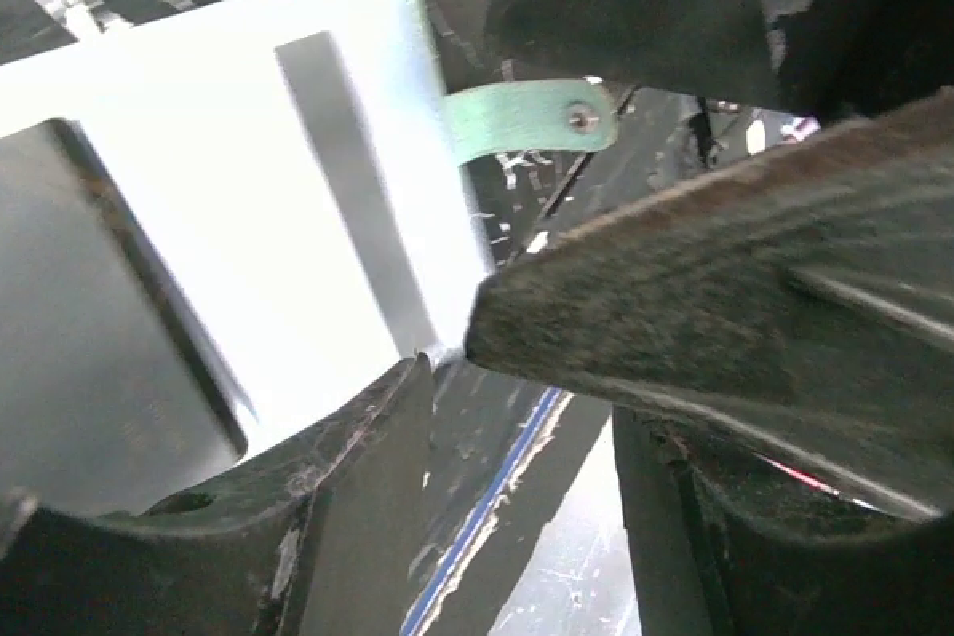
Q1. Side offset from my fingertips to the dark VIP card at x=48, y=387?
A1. 3 in to the left.

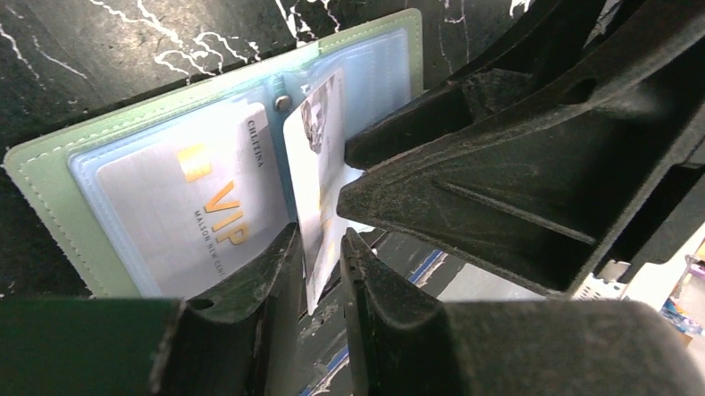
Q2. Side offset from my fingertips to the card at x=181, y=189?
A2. 2 in to the left.

